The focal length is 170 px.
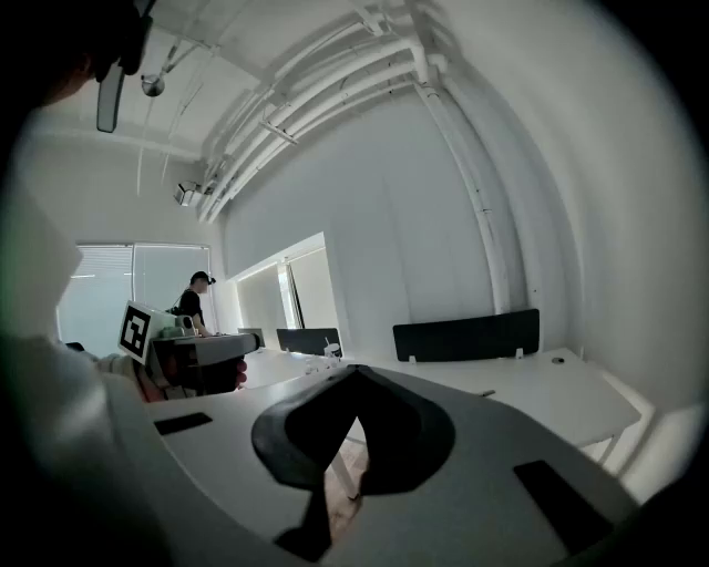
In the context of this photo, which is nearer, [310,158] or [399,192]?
[399,192]

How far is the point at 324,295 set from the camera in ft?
5.168

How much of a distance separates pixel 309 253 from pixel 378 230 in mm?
815

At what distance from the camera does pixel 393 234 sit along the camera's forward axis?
1056 mm

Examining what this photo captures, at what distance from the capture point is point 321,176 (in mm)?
1302

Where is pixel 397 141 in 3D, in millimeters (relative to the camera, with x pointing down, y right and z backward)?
(-1032, 287, -968)

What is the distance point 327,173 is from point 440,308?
1381 millimetres

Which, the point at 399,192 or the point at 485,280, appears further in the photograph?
the point at 399,192

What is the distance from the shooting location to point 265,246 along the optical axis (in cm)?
176.3

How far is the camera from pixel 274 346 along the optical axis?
2049mm

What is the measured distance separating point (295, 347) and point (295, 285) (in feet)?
2.194

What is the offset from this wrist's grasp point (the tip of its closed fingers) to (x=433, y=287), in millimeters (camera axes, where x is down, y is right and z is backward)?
(-35, 472, -857)

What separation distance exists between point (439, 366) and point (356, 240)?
97.9 cm

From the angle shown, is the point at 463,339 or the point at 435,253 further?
the point at 435,253

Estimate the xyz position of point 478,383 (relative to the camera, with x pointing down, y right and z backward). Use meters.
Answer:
(0.450, 0.547, -0.594)

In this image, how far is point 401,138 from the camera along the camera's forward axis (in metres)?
0.951

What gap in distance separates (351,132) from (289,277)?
5.136 ft

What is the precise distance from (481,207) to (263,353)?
2.240 m

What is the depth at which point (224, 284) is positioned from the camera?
2.461 m

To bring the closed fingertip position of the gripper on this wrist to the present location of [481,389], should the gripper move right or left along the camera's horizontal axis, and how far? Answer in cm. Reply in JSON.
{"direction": "right", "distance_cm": 54.4}

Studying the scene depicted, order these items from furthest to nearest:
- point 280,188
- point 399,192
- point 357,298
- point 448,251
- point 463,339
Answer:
point 280,188 > point 357,298 > point 399,192 > point 448,251 > point 463,339

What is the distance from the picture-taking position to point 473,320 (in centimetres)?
74.8

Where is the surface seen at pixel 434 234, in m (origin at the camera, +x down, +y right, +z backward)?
(-0.304, 0.468, -0.934)

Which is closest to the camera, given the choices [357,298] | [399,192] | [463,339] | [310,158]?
[463,339]

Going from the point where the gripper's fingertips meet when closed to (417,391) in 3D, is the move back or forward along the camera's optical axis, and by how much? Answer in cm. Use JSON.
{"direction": "back", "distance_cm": 2.6}

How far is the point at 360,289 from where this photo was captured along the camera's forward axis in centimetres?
120.6

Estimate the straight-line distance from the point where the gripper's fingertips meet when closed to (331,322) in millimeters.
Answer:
1486
